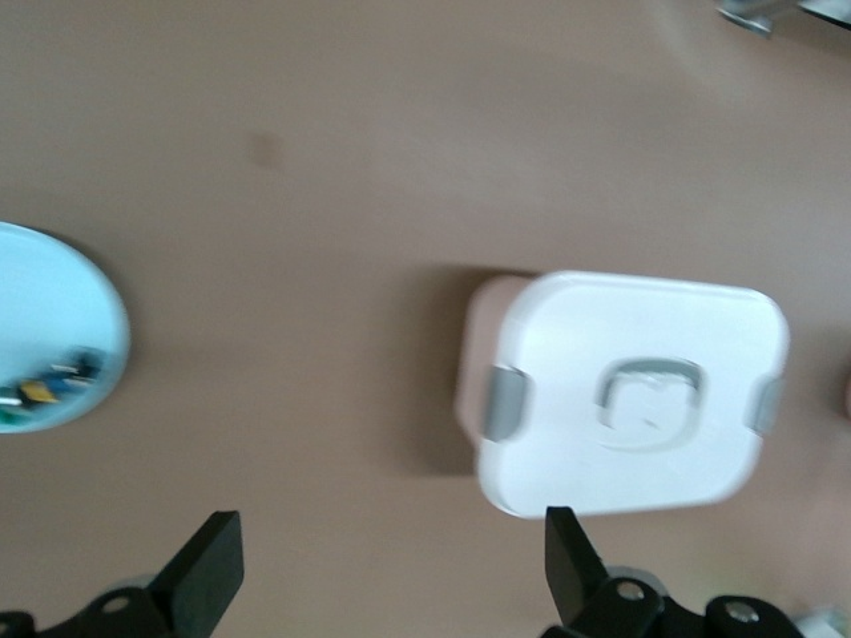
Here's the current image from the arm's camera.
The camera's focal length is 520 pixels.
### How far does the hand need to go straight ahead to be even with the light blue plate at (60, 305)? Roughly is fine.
around 30 cm

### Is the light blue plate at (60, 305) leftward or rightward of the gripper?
left

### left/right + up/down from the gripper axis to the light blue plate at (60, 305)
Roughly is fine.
left 32 cm, up 5 cm

